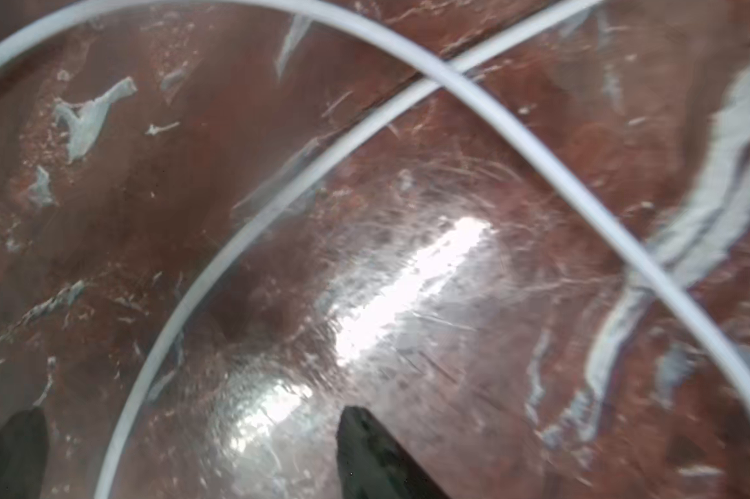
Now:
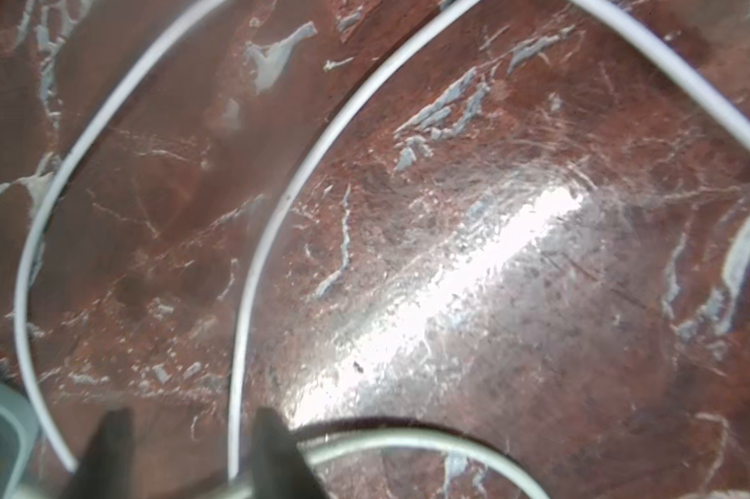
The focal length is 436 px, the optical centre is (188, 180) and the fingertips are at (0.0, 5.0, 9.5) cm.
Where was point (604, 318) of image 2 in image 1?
[466, 424]
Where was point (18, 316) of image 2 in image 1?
out of view
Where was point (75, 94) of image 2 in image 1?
out of view
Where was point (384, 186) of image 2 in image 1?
[220, 273]
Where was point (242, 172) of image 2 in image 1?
[56, 254]
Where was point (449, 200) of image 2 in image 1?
[293, 290]
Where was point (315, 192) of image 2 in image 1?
[142, 279]
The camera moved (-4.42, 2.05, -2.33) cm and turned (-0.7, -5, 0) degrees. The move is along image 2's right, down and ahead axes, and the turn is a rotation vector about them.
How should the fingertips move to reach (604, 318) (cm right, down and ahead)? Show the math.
Match in image 1: (466, 424)
Lens distortion: small
Without the rotation = (466, 424) rotated by (0.7, 5, 0) degrees = (521, 432)
Disparity in y = 432 − 318 = 114 px
Pixels from centre = 432 − 180 = 252 px
Depth = (focal length × move down − pixels from centre × move ahead) / disparity = (436 × 2.05 − 252 × (-2.33)) / 114 = (893.8 − (-587.16)) / 114 = 1480.96 / 114 = 13.0 cm
Right of the camera ≈ 12.5 cm
Down from the camera ≈ 3.9 cm
Offset = (right, down, depth) − fingertips = (12.5, 3.9, 13.0) − (0.0, 5.0, 9.5) = (12.5, -1.1, 3.5) cm
Between the fingers? no
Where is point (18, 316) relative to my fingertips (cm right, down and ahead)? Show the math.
Match in image 1: out of view, so can't triangulate
Estimated depth ≈ 16.5 cm
Right of the camera ≈ -6.4 cm
Down from the camera ≈ 4.9 cm
Offset = (right, down, depth) − fingertips = (-6.4, 4.9, 16.5) − (0.0, 5.0, 9.5) = (-6.4, -0.1, 7.0) cm
Between the fingers? no
